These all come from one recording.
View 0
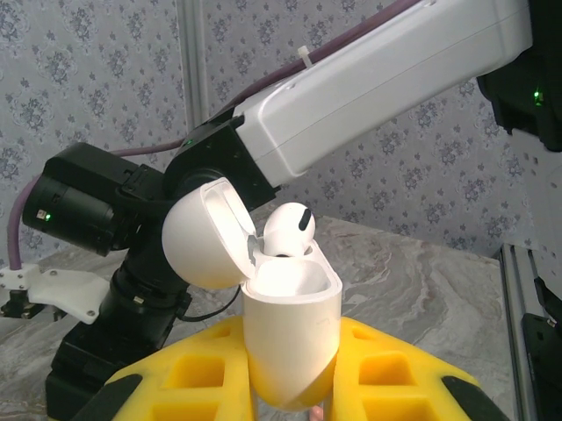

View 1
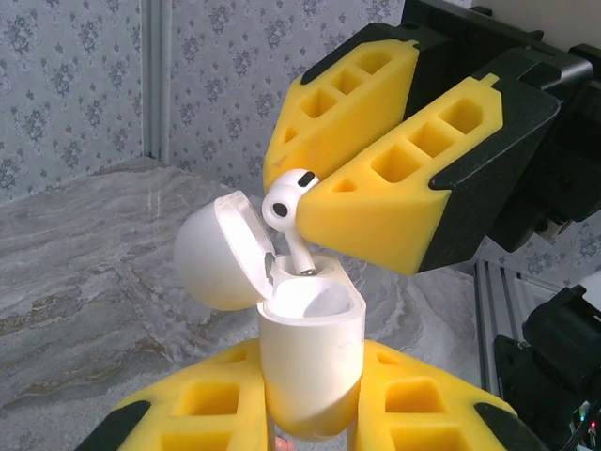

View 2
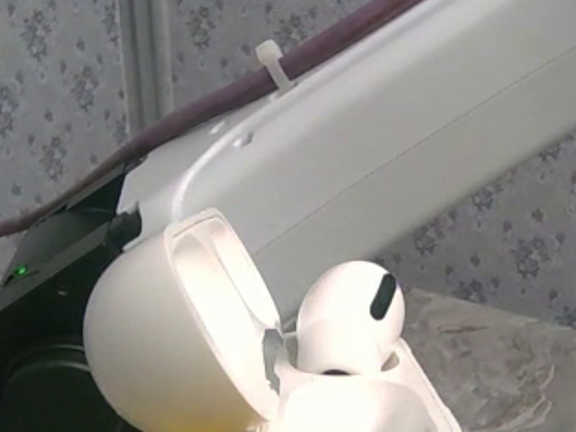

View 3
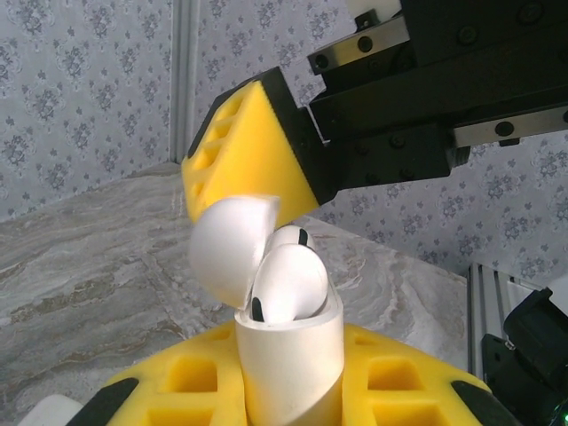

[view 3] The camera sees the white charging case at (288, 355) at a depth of 0.059 m.
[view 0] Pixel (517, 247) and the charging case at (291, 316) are 0.753 m apart.
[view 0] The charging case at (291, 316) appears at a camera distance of 0.064 m.
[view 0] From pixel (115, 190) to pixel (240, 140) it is 0.095 m.
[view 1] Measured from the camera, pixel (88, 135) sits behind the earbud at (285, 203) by 0.578 m.
